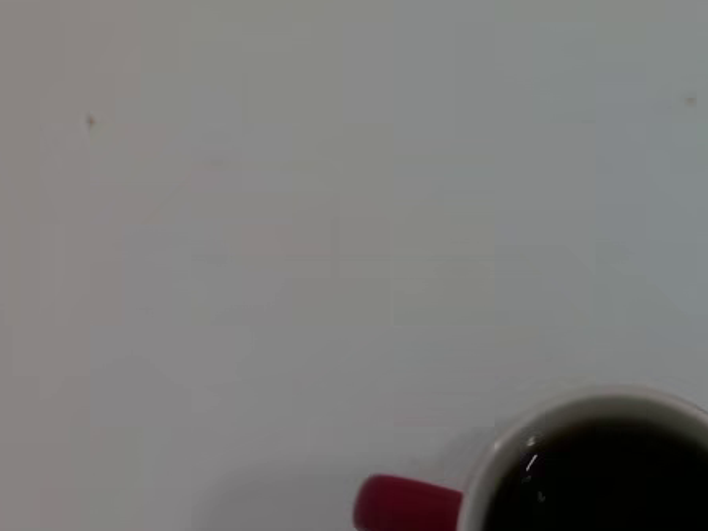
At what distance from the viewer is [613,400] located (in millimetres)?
245

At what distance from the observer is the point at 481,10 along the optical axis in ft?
1.34

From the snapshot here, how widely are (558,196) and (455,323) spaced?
0.06 meters

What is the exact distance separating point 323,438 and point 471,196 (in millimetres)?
109

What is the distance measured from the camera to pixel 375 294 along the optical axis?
369 mm

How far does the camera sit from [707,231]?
13.50 inches

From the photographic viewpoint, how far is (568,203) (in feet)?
1.19

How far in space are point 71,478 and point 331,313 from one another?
0.393ft

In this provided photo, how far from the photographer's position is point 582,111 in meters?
0.38

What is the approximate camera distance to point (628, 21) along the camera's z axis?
38.6 centimetres

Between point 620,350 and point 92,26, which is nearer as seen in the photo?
point 620,350

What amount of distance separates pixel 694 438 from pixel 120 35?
0.33 meters

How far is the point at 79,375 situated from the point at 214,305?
0.06m

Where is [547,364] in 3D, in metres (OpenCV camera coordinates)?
(0.069, 0.035, 0.339)

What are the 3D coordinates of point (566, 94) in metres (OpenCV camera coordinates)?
(0.084, -0.067, 0.381)

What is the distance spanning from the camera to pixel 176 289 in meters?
0.39

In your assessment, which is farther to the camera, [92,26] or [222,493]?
[92,26]

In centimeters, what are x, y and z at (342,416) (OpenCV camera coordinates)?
(-0.4, 5.6, 35.3)

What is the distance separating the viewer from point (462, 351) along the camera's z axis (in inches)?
13.78

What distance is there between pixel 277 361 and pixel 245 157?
0.09 metres
